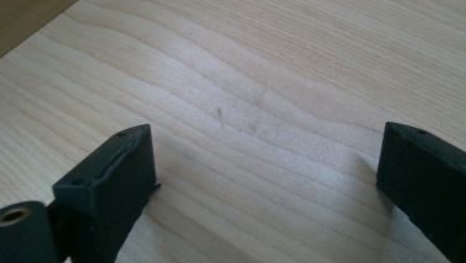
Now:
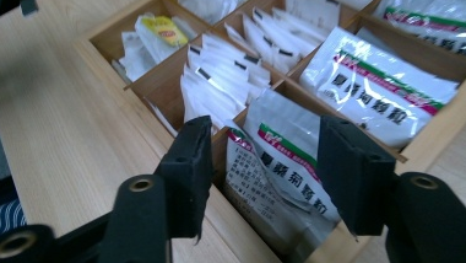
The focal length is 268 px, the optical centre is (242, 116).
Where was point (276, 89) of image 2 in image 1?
out of view
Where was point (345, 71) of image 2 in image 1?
out of view
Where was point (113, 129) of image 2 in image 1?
out of view
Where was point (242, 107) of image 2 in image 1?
out of view
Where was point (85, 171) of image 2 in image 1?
out of view
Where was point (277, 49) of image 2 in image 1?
out of view
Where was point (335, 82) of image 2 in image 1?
out of view
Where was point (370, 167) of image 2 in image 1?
on the gripper
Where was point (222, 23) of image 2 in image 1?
out of view
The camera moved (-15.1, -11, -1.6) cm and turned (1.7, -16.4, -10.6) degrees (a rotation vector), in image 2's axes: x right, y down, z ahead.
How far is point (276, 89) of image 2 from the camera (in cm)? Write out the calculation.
In image 1: out of view, so can't triangulate
Depth by eye: about 14.7 cm
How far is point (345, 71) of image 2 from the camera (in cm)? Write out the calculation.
In image 1: out of view, so can't triangulate
Depth by eye: about 14.9 cm
